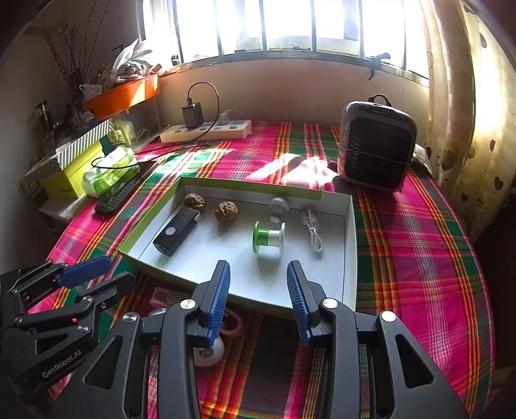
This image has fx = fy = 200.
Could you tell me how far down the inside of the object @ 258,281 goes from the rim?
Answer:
about 3.3cm
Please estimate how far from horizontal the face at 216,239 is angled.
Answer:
about 1°
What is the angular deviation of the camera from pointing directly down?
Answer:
about 47°
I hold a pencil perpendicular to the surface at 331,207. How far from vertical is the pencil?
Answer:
about 87°
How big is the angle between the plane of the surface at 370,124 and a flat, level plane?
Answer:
about 84°
